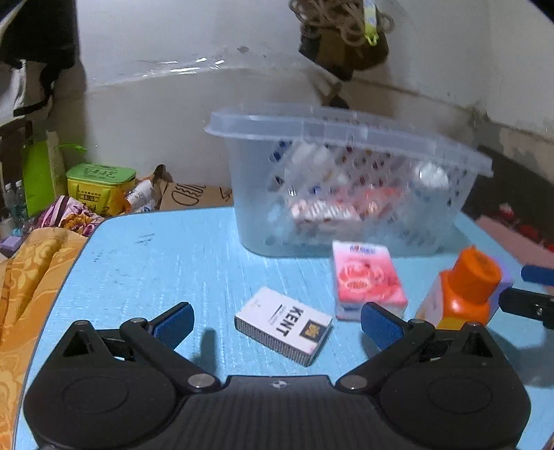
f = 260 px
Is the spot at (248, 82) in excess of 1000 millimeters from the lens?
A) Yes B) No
B) No
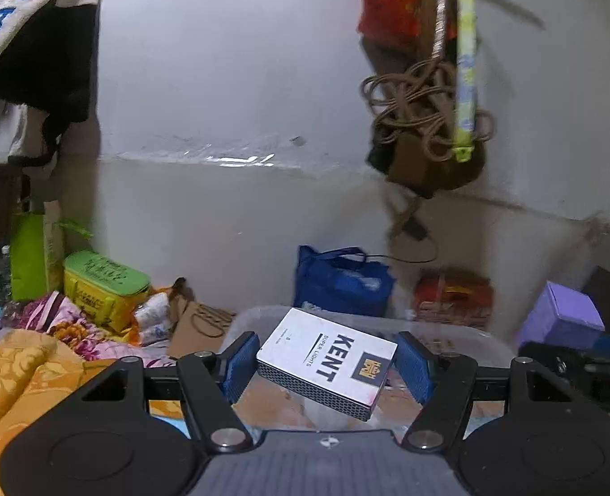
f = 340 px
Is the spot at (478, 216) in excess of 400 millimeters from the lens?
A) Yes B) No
A) Yes
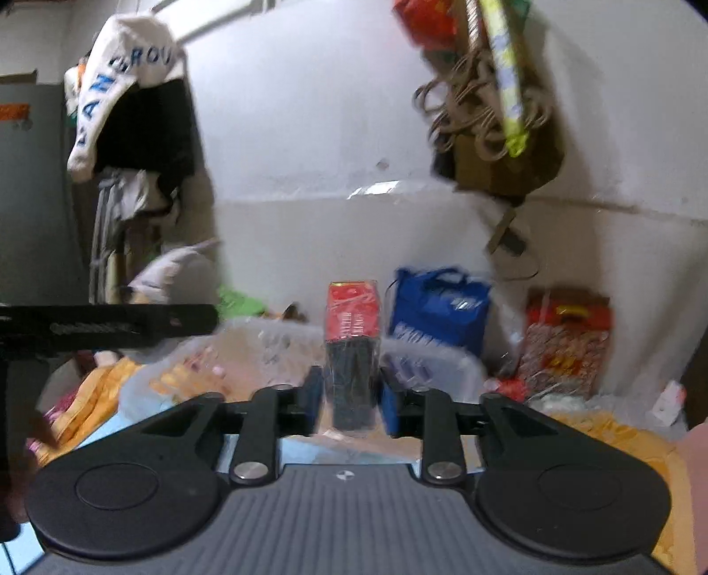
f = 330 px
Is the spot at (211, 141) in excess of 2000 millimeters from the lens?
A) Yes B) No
B) No
